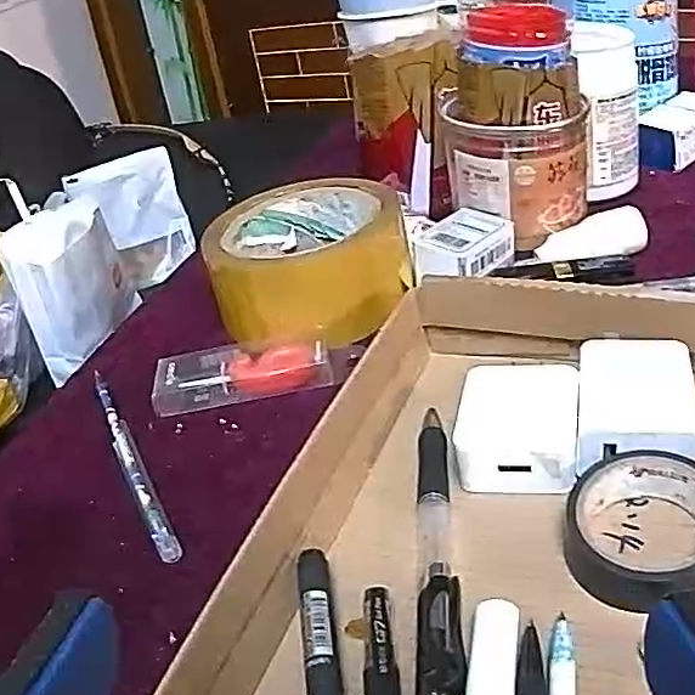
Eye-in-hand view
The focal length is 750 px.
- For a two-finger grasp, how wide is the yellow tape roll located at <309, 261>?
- 10.4 cm
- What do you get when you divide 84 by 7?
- Dividing 84 by 7 gives 12.
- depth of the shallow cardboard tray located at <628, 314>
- 31.0 cm
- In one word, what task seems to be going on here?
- Sorting
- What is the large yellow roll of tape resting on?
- The maroon tablecloth
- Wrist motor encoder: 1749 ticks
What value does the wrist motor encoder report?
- The wrist motor encoder reports 1749 ticks.
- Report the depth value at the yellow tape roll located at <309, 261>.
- 35.5 cm
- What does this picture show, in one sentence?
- A cluttered table with a maroon cloth holds a shallow cardboard box of pens, white blocky adapters and black tape, with a yellow tape roll, bags and containers around it.
